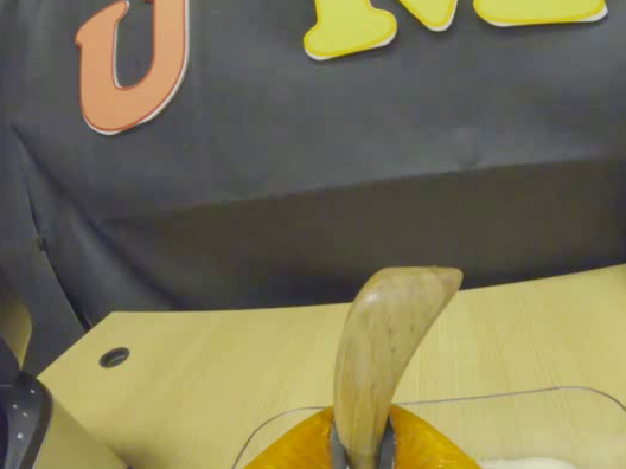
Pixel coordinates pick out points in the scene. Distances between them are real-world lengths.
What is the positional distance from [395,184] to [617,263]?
12.95 inches

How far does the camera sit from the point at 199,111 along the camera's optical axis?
1.751ft

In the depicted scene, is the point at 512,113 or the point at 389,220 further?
the point at 389,220

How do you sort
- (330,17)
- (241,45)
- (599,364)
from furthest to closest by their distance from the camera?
(241,45) > (330,17) > (599,364)

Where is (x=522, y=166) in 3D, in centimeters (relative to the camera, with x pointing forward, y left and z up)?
(39.6, -23.6, 9.4)

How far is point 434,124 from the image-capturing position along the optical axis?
420mm

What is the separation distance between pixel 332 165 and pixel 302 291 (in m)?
0.234

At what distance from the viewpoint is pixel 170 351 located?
1.601 ft

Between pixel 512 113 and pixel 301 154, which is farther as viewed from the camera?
pixel 301 154

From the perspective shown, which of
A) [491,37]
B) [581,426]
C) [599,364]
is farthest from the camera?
[491,37]

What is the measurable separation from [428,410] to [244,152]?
428 mm

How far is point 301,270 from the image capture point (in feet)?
1.902

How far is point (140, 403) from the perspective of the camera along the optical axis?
1.252 feet

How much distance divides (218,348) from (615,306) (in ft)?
1.594

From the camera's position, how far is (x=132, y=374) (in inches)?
17.78

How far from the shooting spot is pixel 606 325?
0.309 meters

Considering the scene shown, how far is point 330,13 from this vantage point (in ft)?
1.366

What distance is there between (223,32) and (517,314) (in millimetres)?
567

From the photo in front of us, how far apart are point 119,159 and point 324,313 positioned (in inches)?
18.39

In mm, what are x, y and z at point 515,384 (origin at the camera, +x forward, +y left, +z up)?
(283, -174, -147)

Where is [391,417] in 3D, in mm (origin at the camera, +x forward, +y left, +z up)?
(117, -26, -70)

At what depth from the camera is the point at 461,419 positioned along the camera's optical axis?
10.42 inches

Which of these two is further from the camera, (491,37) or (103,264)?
(103,264)
